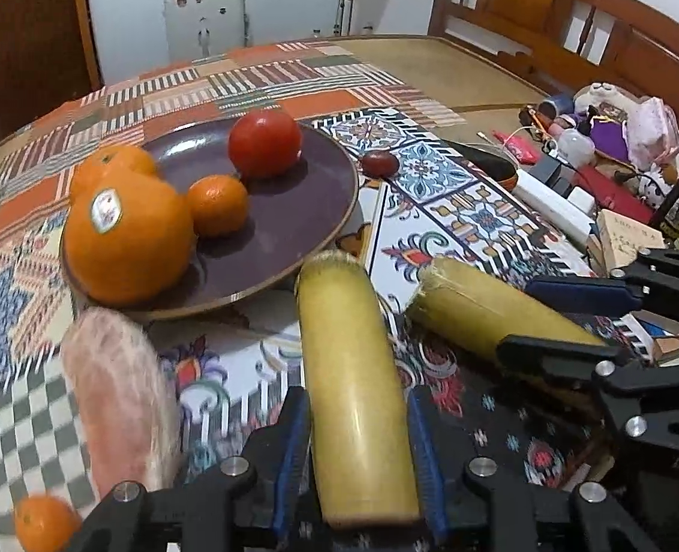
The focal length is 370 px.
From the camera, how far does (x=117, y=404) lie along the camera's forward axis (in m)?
0.119

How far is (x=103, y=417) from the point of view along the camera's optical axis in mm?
118

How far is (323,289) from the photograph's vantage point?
153mm

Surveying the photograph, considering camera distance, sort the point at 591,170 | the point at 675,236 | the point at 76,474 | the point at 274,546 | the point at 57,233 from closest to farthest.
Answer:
the point at 274,546, the point at 76,474, the point at 57,233, the point at 675,236, the point at 591,170

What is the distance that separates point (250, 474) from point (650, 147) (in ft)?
3.075

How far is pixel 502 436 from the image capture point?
0.461ft

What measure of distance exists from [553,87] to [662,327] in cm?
113.3

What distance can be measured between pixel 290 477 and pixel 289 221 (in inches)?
6.18

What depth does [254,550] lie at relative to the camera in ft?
0.355

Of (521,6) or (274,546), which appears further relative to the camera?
(521,6)

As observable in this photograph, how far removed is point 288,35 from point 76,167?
1.713 m

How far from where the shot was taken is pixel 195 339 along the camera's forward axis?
0.562 ft

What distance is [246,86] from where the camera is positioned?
846 mm

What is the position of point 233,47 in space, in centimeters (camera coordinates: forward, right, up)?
(144.1, -50.7, 107.6)

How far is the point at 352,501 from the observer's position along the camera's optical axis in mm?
97

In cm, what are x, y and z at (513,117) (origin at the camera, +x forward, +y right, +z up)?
(85.2, 45.9, 43.9)

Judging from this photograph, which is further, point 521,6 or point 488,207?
point 521,6

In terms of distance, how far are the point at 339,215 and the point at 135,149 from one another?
138 mm

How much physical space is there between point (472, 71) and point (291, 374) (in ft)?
4.301

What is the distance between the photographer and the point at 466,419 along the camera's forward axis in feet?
0.480

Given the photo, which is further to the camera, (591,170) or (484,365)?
(591,170)

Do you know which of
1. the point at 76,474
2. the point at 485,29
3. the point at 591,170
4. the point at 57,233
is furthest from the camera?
the point at 485,29

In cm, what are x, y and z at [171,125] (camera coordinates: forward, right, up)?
(71.2, -37.5, 33.9)
